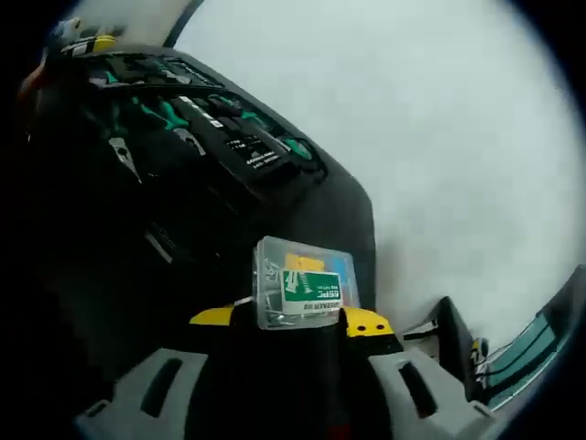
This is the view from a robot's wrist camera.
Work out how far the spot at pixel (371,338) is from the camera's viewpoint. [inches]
2.7
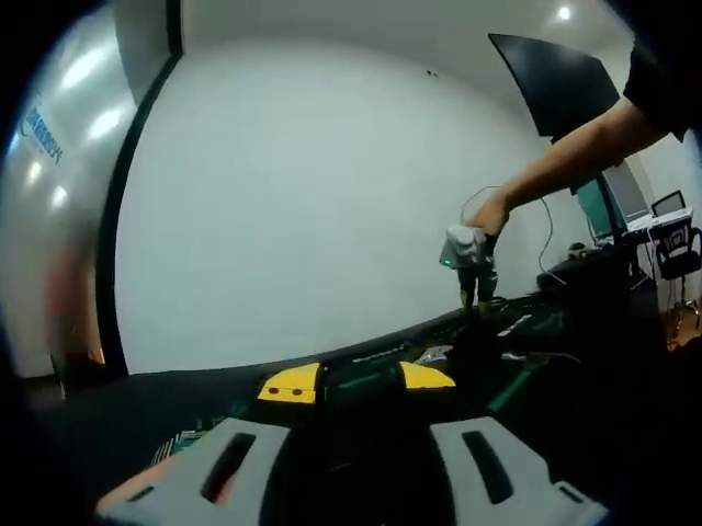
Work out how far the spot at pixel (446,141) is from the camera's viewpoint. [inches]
40.7
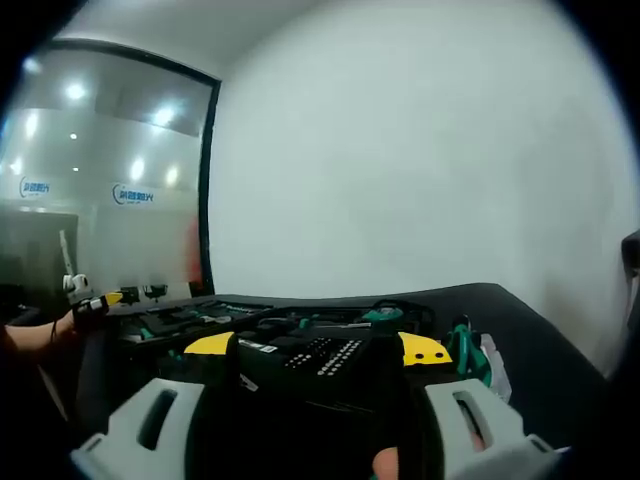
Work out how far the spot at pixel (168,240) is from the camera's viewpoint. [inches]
36.0
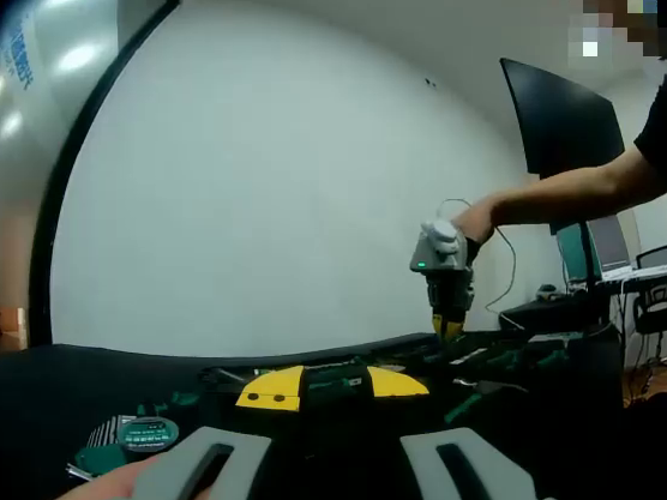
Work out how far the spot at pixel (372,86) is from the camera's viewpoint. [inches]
41.8
